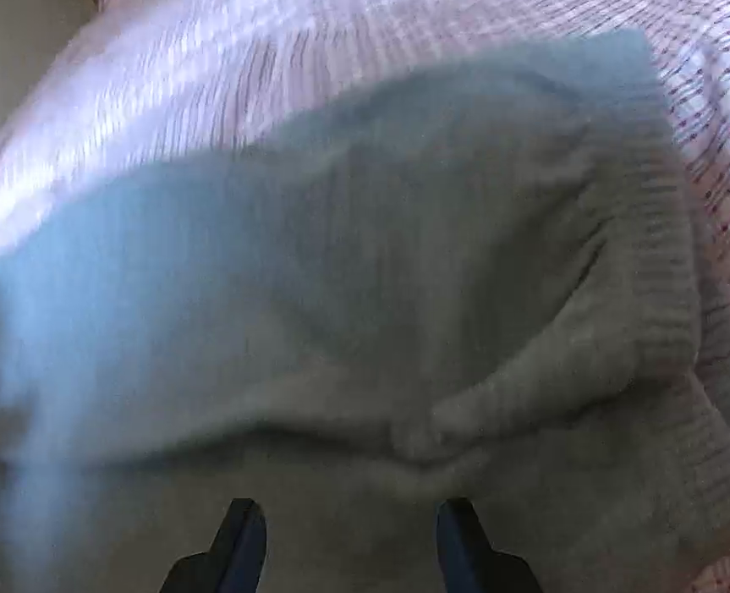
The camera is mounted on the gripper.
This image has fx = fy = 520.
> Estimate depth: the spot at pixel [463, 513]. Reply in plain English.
The spot at pixel [463, 513] lies at roughly 9.8 centimetres from the camera.
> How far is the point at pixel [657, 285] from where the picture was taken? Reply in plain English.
Relative to the camera, the point at pixel [657, 285] sits at a depth of 10.8 centimetres.
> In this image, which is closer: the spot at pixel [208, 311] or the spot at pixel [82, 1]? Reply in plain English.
The nearer to the camera, of the spot at pixel [208, 311] and the spot at pixel [82, 1], is the spot at pixel [208, 311].
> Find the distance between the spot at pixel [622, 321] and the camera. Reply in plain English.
From where the picture was taken, the spot at pixel [622, 321] is about 10.9 centimetres away.
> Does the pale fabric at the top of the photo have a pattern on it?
Yes, it does.
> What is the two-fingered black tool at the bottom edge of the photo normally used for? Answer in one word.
Gripping
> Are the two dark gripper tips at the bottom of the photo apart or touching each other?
The gripper tips are apart.
